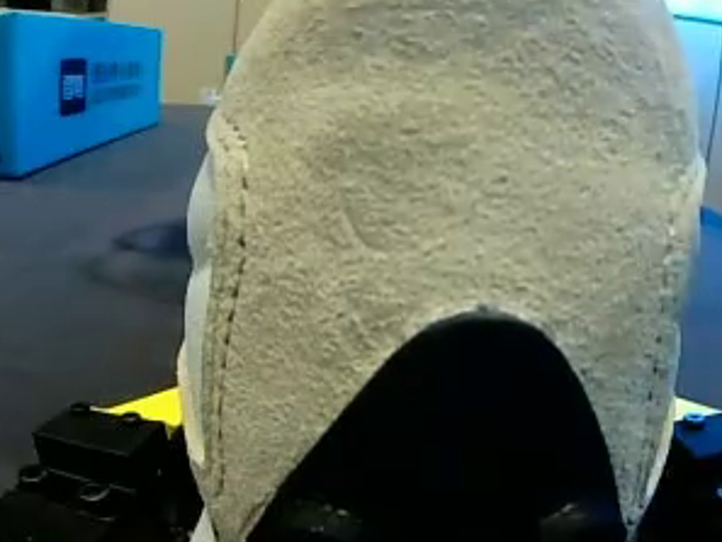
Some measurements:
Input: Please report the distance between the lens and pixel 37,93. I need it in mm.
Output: 372 millimeters.
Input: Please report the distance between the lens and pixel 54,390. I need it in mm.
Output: 147 millimeters.
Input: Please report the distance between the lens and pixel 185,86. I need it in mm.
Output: 2334 millimeters.
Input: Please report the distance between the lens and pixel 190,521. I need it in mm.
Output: 79 millimeters.
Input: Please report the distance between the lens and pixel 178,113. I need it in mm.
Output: 811 millimeters.
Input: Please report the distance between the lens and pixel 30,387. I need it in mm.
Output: 145 millimeters.
